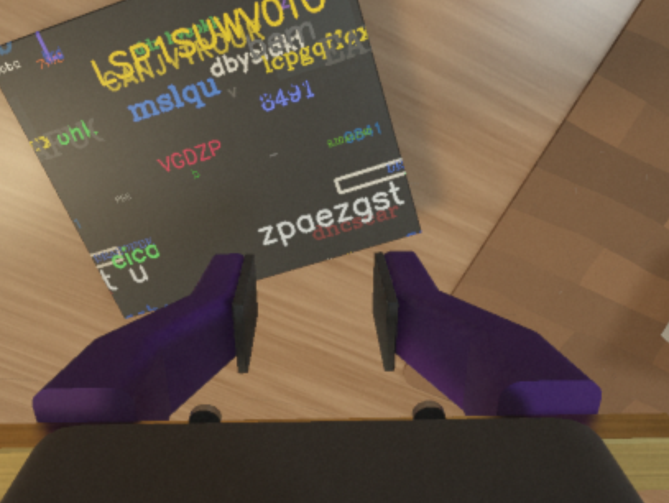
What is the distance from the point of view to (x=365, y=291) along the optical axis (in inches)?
10.05

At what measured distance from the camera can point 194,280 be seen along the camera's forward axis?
0.225 metres

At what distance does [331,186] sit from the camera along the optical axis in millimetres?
207

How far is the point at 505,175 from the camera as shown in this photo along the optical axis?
9.07 inches

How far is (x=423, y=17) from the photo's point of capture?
0.198 metres

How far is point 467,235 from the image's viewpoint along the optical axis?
0.799 feet

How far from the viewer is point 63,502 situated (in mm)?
62

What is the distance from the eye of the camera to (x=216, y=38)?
179 mm

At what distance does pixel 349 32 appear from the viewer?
0.591 feet
